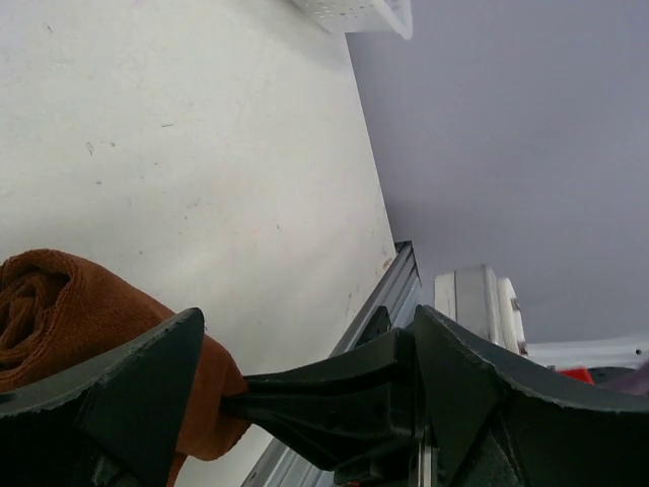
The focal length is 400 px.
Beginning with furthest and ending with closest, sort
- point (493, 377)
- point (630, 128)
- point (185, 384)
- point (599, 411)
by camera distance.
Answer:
1. point (630, 128)
2. point (185, 384)
3. point (493, 377)
4. point (599, 411)

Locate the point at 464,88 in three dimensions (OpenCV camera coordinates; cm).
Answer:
(20.5, -24.2, 60.1)

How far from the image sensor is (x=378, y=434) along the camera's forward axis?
17.7cm

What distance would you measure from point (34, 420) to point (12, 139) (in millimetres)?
192

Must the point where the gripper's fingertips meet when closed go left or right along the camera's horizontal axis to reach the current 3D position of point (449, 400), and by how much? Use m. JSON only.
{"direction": "right", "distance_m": 0.041}

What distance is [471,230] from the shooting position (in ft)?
2.259

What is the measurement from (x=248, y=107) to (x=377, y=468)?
0.310 meters

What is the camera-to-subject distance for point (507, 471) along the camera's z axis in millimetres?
75

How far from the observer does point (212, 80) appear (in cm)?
32.5

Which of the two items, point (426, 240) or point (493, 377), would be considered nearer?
point (493, 377)

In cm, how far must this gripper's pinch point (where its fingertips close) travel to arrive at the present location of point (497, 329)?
6.8

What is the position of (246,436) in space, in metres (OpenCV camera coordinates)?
(-0.068, 0.155, 0.320)

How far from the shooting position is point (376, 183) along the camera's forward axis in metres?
0.640

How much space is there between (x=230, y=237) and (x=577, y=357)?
0.379 metres

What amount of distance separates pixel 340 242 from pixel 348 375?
30.6 centimetres

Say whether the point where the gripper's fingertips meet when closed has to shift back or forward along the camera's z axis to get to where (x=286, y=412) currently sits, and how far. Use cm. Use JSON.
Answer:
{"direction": "forward", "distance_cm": 6.7}

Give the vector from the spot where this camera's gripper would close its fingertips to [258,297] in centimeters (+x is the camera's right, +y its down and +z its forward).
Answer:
(-5.6, 2.1, 20.2)

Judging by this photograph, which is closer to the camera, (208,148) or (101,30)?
(101,30)

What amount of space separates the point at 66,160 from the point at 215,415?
16.5 centimetres

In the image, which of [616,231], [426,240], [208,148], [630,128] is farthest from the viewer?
[426,240]

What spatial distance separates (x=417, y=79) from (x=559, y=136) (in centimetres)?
22.9

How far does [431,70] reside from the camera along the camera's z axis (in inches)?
23.96

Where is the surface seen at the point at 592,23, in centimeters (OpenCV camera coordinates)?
(34.1, -29.1, 51.0)

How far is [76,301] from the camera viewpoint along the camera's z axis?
15.8 cm

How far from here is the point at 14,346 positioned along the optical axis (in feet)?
0.495

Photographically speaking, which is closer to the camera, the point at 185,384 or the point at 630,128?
the point at 185,384

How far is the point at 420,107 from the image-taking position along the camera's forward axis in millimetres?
637
